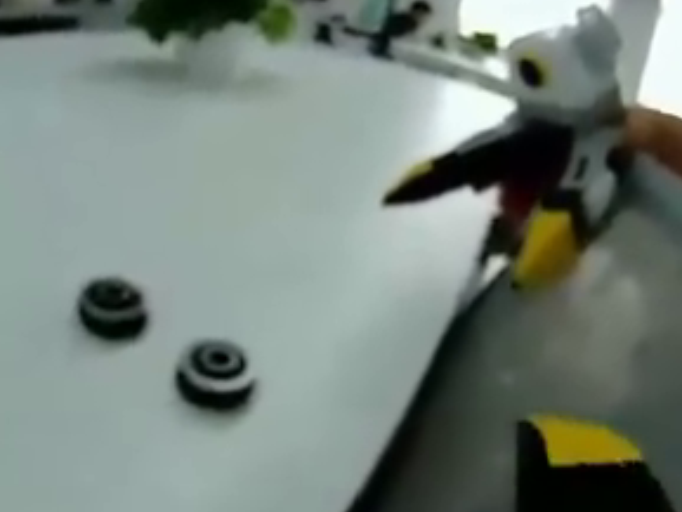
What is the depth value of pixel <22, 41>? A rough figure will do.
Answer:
0.94 m
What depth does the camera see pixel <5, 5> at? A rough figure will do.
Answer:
1.83 m
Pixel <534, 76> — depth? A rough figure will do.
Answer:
0.30 m
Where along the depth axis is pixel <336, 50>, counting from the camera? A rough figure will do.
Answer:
1.83 m
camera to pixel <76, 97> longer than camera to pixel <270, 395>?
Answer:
yep
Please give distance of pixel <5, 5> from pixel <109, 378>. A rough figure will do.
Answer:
2.51 m
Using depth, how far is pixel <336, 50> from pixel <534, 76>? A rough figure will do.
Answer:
1.67 m
